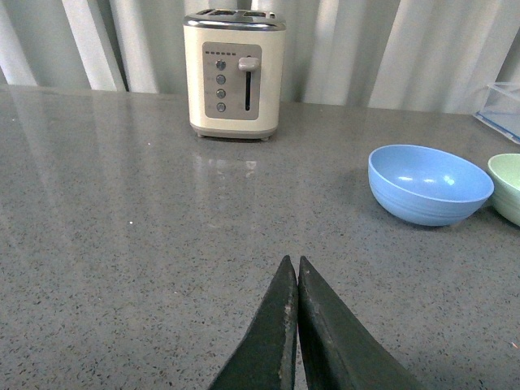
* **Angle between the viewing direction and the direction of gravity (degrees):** 58
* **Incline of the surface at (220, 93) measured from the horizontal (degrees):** 88
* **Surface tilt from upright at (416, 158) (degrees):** 14
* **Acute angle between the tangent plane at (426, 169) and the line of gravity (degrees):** 25
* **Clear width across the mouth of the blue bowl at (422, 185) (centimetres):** 12.8
